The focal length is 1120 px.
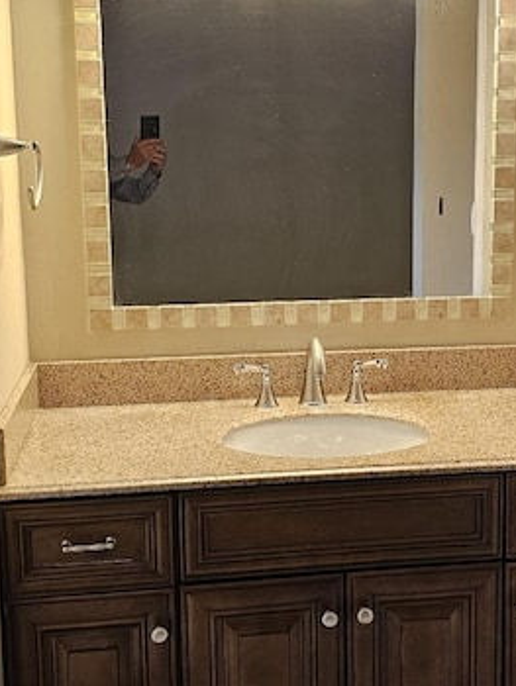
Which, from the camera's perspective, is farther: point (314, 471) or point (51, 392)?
point (51, 392)

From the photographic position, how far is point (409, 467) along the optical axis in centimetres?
207

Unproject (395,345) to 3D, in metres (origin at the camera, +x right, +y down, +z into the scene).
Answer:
(0.32, 0.01, 2.60)

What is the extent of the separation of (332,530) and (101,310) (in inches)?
30.3

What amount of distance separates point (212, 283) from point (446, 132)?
0.63 metres

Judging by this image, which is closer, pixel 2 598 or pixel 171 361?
pixel 2 598

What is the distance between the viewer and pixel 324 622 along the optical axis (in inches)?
83.2

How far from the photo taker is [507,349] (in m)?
2.61

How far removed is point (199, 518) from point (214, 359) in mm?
560

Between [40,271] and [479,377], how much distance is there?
1.04m

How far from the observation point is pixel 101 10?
240cm

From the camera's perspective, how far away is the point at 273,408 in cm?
245

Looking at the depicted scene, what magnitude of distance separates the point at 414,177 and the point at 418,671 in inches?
42.5

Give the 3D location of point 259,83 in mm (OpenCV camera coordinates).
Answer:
(6, -574, 2458)

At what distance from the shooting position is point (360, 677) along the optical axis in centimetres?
214

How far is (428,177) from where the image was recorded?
8.30 feet

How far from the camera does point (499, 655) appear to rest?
7.11 ft

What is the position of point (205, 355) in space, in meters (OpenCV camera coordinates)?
(-0.12, 0.03, 2.55)

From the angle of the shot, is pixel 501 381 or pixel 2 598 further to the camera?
pixel 501 381

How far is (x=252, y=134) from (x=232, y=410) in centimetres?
61

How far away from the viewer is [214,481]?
2031mm
